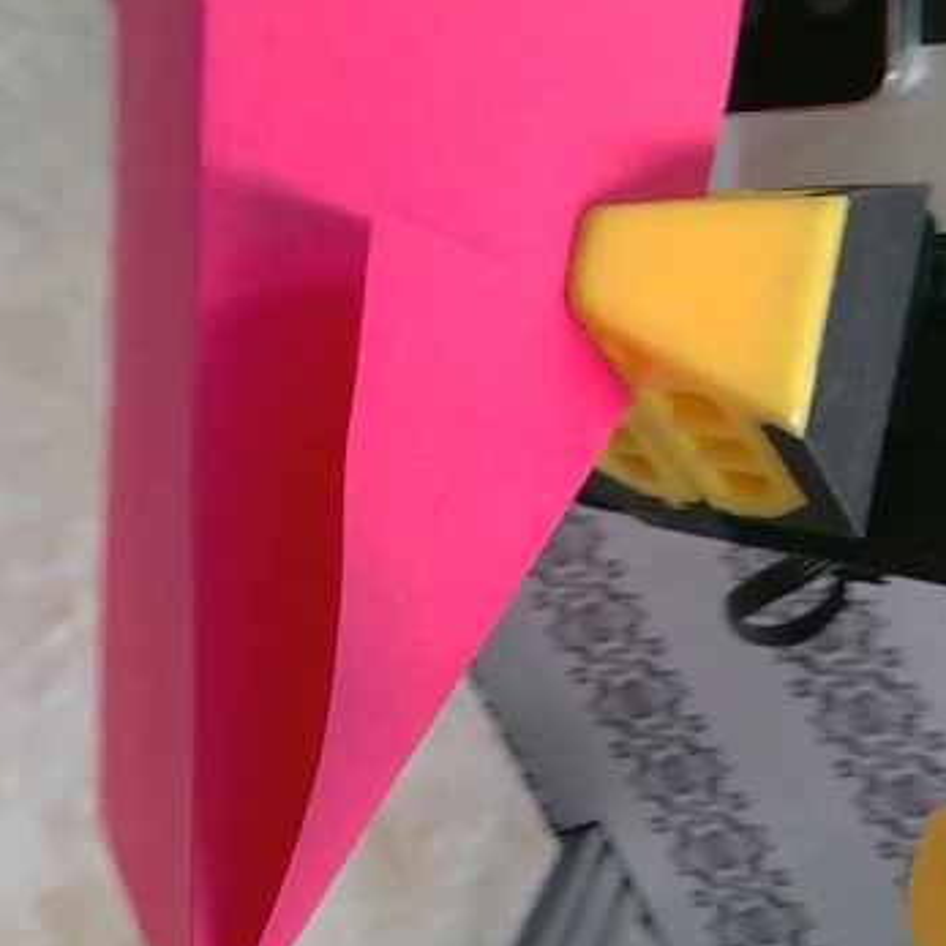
> Could you estimate how far the paper located at 423,28 is from the fingertips of the gripper, in inches? Roughly is fine.
3
